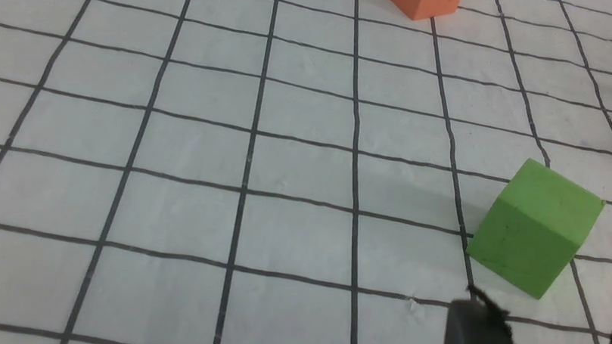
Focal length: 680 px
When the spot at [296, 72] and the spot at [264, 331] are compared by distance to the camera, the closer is the spot at [264, 331].
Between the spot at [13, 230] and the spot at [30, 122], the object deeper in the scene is the spot at [30, 122].
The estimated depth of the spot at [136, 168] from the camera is 28.4 centimetres.
